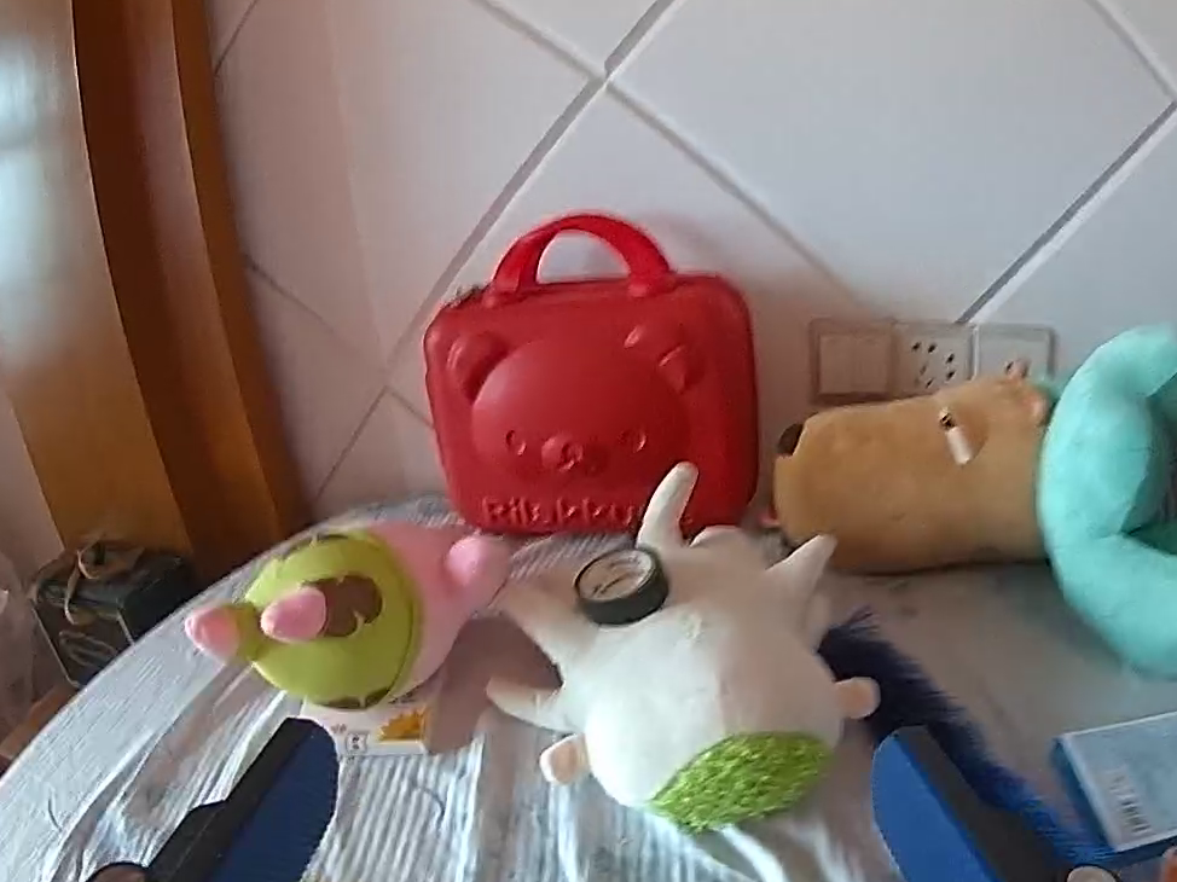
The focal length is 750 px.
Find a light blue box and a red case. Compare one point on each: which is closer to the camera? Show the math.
Light blue box: at (1173, 779), depth ≈ 33.8 cm
Red case: at (595, 421), depth ≈ 62.7 cm
Compare the depths: 33.8 < 62.7
Closer: light blue box
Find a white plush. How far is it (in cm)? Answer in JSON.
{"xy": [695, 675], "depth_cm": 38.9}
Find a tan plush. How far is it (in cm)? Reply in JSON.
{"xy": [914, 481], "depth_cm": 55.3}
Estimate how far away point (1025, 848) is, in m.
0.077
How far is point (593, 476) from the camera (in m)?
0.657
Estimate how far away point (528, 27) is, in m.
0.613
